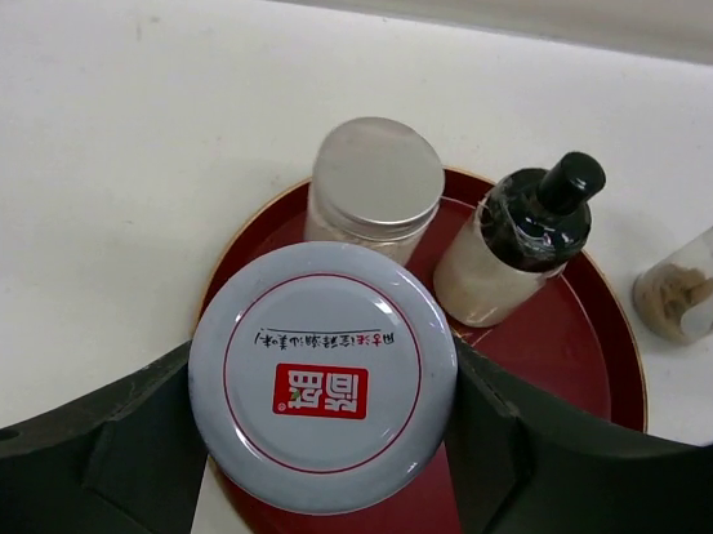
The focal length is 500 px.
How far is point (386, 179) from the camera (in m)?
0.218
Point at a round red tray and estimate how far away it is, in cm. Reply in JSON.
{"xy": [569, 342], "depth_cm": 36.8}
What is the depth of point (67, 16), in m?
0.434
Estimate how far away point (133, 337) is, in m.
0.326
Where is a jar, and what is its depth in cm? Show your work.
Pixel: (377, 183)
Opposite edges: (314, 171), (438, 202)
Apparent span = √((438 - 314)² + (202 - 171)²) = 128 px
Physical span ≈ 5.5 cm
Distance = focal length × physical span / apparent span = 500 × 5.5 / 128 = 21.5 cm
